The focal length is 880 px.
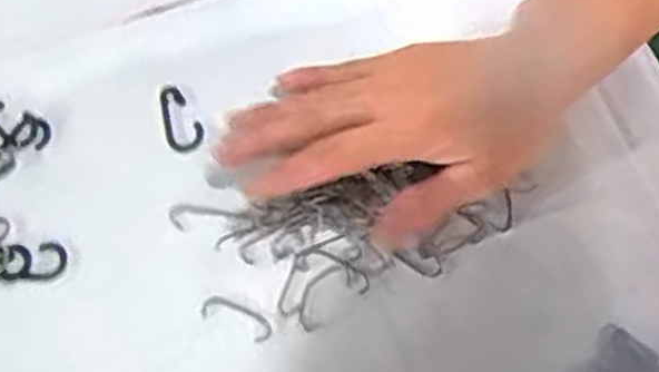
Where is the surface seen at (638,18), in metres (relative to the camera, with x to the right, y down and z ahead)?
(0.132, -0.072, 0.372)

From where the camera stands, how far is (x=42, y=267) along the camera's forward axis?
0.42 meters

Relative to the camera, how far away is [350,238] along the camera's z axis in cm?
42.1

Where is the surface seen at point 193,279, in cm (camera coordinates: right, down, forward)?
(-6.4, 4.3, 42.0)

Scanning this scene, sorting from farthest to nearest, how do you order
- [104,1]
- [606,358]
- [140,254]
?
[104,1], [140,254], [606,358]

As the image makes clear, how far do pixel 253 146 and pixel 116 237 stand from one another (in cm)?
8.0

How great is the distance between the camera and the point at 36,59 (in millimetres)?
456

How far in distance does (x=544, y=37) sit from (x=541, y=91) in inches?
0.95

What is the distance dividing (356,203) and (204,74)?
10.8 centimetres

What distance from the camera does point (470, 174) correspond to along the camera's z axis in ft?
1.29

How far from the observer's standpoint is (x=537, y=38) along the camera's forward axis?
385 mm

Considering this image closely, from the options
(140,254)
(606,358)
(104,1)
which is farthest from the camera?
(104,1)

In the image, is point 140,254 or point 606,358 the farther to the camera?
point 140,254

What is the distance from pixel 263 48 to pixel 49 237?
143 mm

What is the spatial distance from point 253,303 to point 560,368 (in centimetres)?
14.3

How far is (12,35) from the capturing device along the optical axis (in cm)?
46.3

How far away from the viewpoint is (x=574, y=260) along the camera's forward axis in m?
0.42

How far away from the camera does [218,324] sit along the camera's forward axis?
413 millimetres

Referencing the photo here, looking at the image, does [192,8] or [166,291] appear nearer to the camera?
[166,291]

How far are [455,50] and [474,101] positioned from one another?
3.3cm

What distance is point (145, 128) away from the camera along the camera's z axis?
44.5cm

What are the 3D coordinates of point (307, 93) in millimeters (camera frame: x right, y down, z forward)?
(-11, -45, 428)
